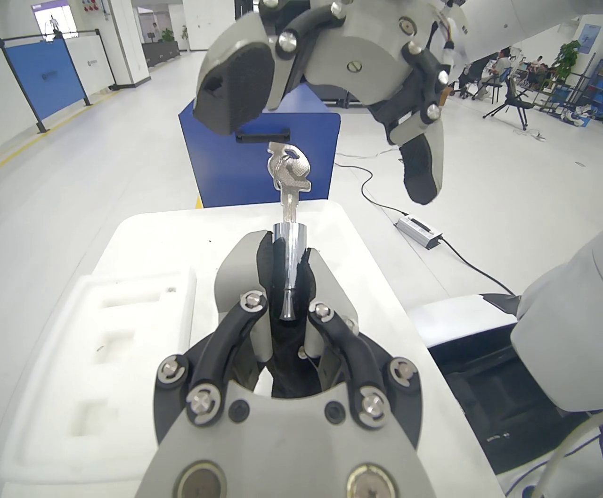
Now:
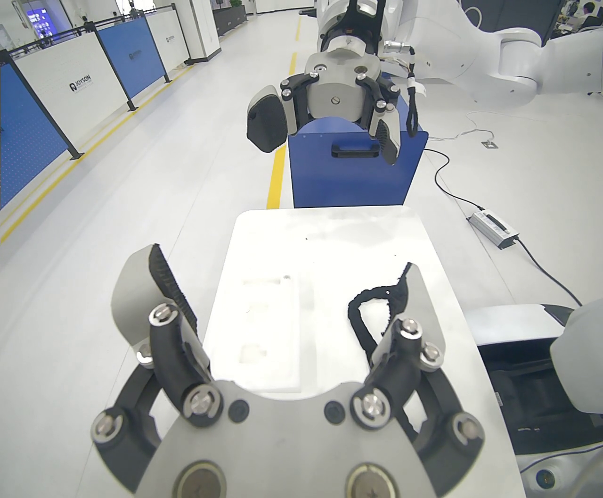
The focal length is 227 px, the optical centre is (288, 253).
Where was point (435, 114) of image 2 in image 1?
[356, 137]
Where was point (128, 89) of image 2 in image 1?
[39, 110]
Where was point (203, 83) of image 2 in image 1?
[128, 107]
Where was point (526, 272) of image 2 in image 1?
[455, 269]
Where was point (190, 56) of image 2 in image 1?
[115, 82]
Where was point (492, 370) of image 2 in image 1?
[446, 373]
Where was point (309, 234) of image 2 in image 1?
[214, 235]
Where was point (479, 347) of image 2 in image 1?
[430, 349]
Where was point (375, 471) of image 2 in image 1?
on the gripper
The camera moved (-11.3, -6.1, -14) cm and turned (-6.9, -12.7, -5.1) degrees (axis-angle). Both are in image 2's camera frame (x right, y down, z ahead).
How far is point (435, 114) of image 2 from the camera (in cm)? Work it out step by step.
Match in image 1: (356, 137)
Lens distortion: too large to triangulate
Estimated depth: about 247.2 cm
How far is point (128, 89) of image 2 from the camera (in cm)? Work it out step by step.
Match in image 1: (39, 110)
Lens distortion: too large to triangulate
Estimated depth: about 331.7 cm
